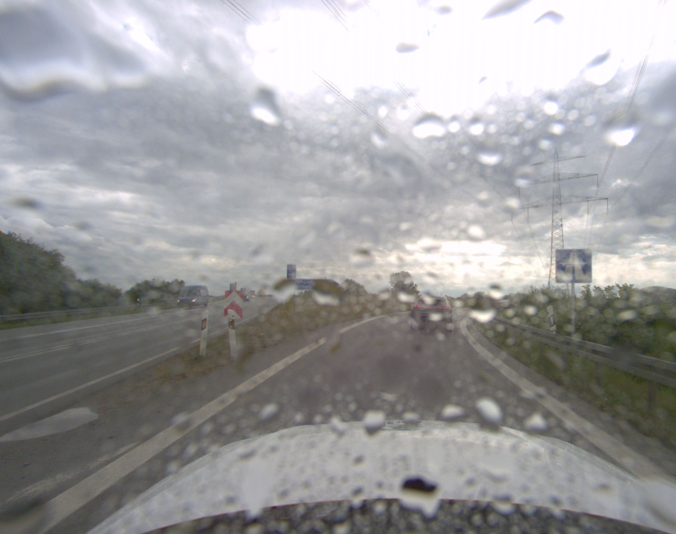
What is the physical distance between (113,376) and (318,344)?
181 inches

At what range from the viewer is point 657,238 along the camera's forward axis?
6666 mm

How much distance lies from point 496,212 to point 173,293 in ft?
28.0

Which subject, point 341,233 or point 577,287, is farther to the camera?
point 341,233

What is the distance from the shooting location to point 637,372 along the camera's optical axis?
13.2ft

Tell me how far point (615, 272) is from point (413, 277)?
713 centimetres

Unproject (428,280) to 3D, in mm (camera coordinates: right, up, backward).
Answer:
(3709, -527, -13324)

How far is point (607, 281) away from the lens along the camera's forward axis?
7.45 metres

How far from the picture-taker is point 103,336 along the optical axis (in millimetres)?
14191

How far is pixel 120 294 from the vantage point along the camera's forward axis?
82.4 metres

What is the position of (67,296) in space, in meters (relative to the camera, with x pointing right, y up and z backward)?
(-35.43, -4.18, -51.78)

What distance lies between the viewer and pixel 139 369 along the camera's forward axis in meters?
7.39

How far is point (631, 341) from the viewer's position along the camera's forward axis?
8315 mm

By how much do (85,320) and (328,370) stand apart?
27429 mm

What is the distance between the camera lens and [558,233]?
798cm

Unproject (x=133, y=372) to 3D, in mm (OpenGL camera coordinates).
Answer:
(-3644, -1932, -6767)

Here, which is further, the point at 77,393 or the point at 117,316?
the point at 117,316

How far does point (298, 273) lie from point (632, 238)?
61.6 ft

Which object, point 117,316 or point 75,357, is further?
point 117,316

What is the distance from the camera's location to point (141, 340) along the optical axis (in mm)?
12697

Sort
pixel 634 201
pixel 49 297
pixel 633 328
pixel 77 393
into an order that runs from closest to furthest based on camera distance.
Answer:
pixel 77 393
pixel 634 201
pixel 633 328
pixel 49 297

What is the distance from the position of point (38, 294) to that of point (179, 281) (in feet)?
136

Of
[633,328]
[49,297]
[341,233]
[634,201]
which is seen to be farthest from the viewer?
[49,297]
